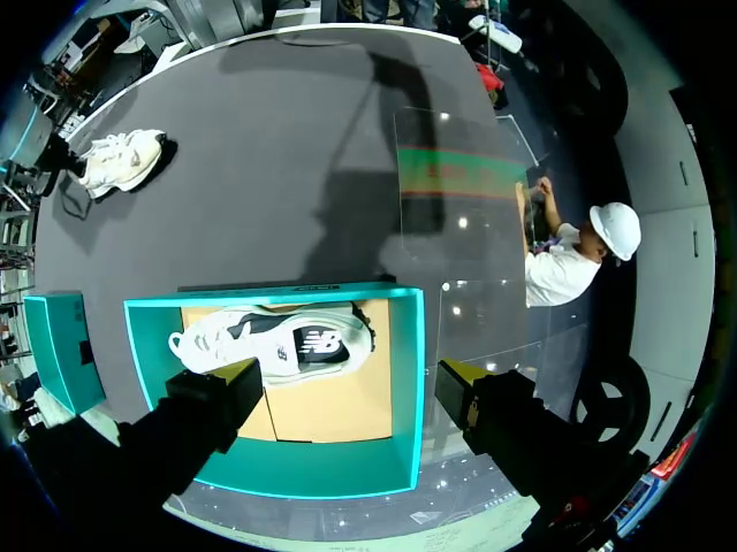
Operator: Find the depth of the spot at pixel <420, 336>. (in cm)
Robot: Roughly 24.2 cm.
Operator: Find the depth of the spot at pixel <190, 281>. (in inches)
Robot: Roughly 13.5 in.
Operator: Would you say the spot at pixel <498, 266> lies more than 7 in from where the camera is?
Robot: Yes.
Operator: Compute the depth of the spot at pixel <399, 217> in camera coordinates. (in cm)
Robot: Roughly 37.6 cm.
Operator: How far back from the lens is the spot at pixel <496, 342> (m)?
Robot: Roughly 0.400 m.
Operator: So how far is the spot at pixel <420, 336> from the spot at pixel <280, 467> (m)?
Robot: Roughly 0.317 m.
